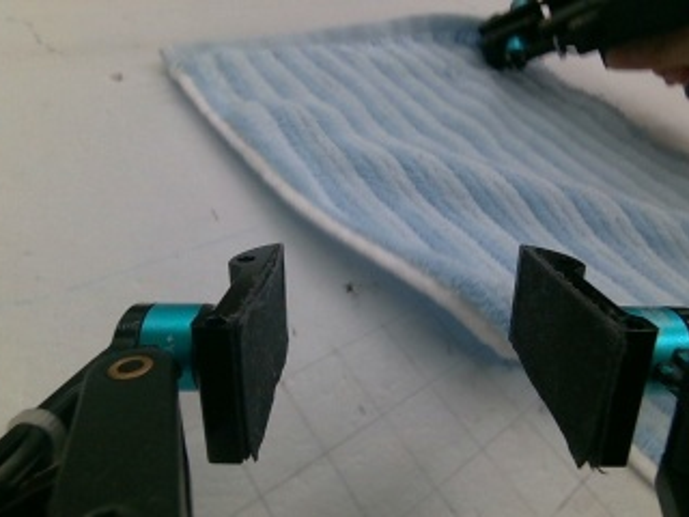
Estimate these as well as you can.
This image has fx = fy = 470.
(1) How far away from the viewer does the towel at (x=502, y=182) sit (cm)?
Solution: 21.7
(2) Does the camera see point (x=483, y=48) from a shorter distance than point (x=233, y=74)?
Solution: no
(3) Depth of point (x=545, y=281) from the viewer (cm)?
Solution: 8.9
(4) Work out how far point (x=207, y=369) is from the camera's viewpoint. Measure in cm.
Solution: 7.1
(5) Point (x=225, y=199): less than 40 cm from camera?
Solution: yes
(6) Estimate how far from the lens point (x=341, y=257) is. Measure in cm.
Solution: 17.3
